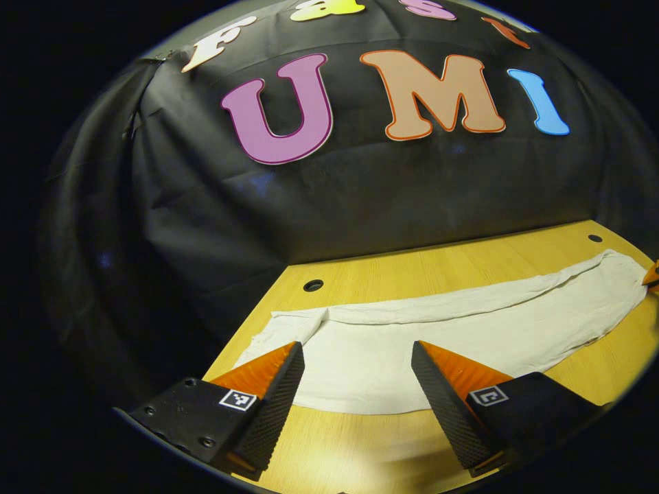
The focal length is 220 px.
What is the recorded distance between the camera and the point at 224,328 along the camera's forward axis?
32.18 inches

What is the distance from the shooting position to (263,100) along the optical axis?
0.401 m

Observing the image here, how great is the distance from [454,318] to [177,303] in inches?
35.26

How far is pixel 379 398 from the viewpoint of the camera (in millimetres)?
208

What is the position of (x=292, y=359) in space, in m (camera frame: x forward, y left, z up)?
(0.117, 0.025, -0.077)

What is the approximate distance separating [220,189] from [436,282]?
0.617 meters

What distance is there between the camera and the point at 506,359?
0.603 feet

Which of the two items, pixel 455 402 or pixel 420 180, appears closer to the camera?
pixel 455 402

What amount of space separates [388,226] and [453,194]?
197 millimetres

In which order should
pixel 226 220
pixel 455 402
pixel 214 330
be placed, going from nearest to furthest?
pixel 455 402 → pixel 226 220 → pixel 214 330

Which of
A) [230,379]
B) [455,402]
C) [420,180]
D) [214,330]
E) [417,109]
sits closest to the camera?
[455,402]

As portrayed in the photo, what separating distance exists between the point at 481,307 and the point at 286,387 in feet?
1.118

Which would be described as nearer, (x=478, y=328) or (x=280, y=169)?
(x=478, y=328)

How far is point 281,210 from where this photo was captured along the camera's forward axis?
0.572 meters

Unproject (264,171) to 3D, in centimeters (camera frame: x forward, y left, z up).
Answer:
(51.0, 16.8, 21.6)

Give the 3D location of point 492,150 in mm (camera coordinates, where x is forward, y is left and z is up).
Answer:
(376, -386, 276)

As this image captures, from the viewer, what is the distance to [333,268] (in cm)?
61.5

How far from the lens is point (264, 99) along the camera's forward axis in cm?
40.0

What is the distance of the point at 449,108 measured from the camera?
1.151 feet

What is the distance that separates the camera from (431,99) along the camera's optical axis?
0.348m

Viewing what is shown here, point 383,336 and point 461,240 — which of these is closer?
point 383,336

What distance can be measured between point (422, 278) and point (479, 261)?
0.158m

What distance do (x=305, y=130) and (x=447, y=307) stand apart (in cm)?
50.6
